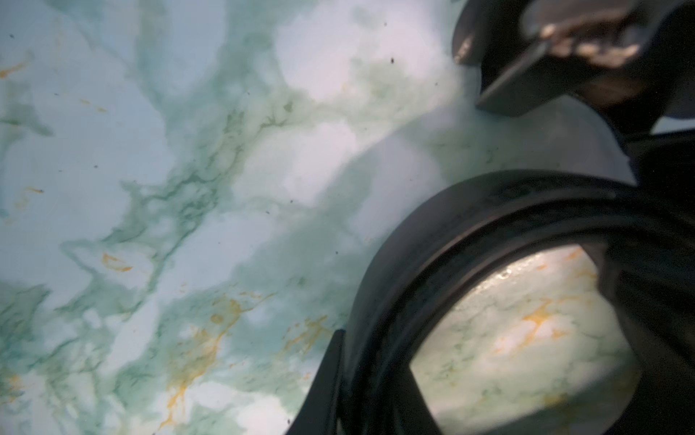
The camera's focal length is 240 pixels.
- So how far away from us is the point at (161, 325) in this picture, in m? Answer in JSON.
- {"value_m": 0.098}
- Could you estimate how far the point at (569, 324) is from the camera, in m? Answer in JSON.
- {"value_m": 0.087}
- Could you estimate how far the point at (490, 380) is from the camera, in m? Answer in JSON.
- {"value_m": 0.094}
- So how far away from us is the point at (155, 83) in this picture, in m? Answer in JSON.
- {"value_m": 0.079}
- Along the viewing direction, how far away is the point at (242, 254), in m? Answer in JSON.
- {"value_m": 0.090}
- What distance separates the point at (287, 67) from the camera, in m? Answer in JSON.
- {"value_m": 0.076}
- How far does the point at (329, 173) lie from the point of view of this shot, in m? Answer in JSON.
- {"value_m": 0.082}
